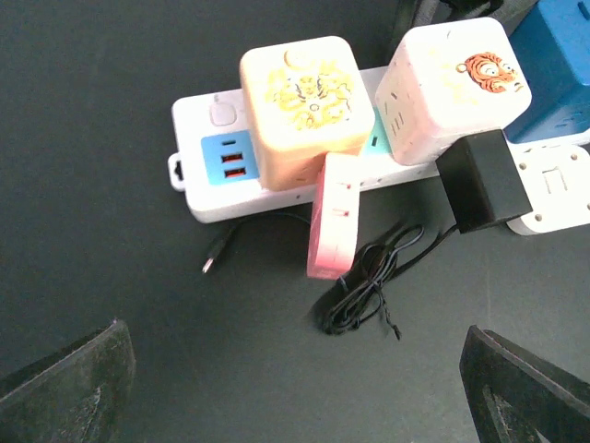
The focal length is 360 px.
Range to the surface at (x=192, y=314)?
That's 0.221 meters.

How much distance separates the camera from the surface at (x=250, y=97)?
0.170 meters or so.

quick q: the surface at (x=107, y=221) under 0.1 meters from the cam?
No.

